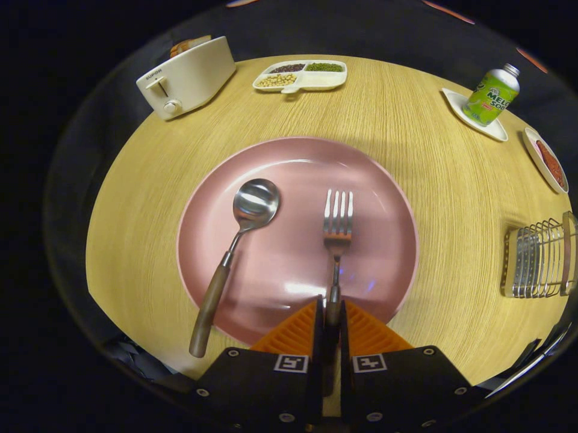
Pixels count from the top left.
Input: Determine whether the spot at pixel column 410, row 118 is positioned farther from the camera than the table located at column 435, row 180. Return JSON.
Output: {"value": true}
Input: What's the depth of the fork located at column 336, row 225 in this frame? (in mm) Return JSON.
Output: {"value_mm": 162}
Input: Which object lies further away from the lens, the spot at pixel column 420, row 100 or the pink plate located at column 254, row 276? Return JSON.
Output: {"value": "spot at pixel column 420, row 100"}
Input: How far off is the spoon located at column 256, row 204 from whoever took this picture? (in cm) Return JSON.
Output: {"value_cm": 18.0}
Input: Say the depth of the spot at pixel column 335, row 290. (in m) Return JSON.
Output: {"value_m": 0.141}
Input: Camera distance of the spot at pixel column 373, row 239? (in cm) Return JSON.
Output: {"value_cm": 15.8}
